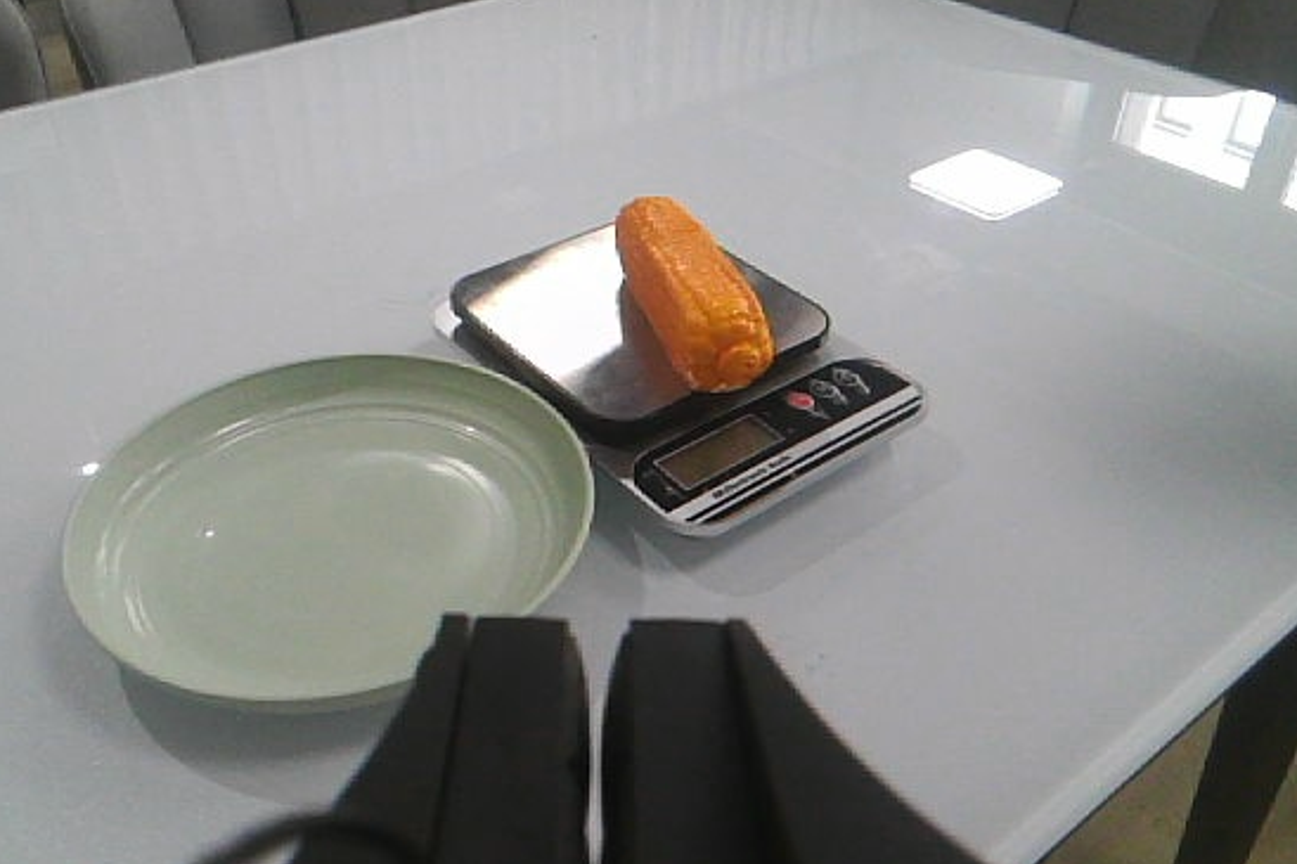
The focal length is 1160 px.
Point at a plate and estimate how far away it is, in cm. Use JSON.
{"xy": [273, 550], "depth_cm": 45.4}
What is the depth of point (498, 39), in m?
0.933
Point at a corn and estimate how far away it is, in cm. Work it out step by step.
Location: (704, 313)
Edge pixels: (647, 317), (738, 265)
Size in pixels = √((738 − 647)² + (317 − 265)²) = 105 px
Physical size ≈ 4.4 cm
Depth = focal length × physical size / size in pixels = 1160 × 4.4 / 105 = 48.6 cm
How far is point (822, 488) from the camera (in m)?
0.495
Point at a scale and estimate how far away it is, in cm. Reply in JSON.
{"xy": [545, 316], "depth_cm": 53.3}
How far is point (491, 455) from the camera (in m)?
0.495
